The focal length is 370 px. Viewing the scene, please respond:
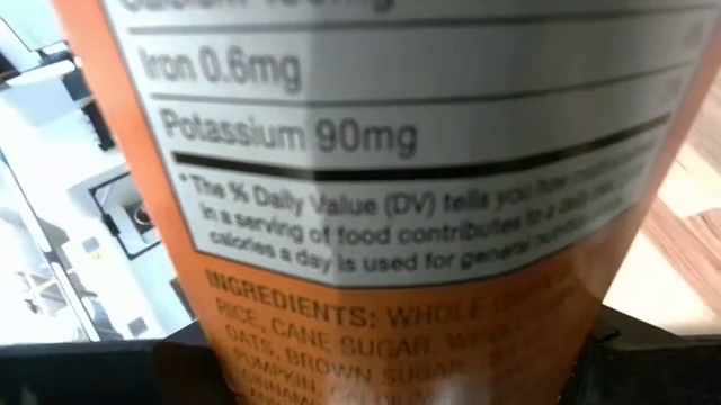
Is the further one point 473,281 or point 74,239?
point 74,239

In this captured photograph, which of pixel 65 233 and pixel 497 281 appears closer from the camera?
pixel 497 281

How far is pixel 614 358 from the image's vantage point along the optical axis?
5.4 centimetres

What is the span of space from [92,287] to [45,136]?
3.629ft

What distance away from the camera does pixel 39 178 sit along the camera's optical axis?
2.446 m

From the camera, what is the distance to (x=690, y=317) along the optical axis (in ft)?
1.058

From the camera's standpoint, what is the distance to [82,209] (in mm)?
2532

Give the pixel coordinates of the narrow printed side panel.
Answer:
[393,326]

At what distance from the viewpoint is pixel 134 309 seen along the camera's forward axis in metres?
2.587

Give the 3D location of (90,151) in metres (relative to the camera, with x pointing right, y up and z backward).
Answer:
(-1.998, 0.407, -2.637)

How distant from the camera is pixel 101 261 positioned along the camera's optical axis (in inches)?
99.53

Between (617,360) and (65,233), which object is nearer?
(617,360)

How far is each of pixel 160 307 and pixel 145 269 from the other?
308 millimetres

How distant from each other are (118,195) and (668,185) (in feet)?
10.150

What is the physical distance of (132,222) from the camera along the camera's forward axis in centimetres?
261.5

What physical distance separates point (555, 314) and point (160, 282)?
3135 mm

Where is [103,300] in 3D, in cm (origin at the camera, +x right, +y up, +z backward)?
(-180.4, -65.2, -249.4)

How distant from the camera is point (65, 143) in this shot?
101.15 inches
